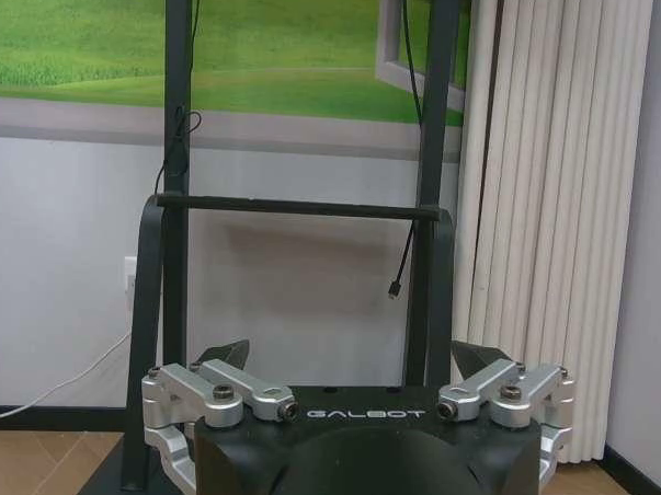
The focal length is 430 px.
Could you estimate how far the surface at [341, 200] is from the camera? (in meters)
1.012
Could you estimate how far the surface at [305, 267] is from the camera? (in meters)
1.022
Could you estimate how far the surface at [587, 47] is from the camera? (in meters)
0.861
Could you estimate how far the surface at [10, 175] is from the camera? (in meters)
0.943
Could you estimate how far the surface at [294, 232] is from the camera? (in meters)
1.009
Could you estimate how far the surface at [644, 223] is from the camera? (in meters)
0.903
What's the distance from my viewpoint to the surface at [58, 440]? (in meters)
0.977
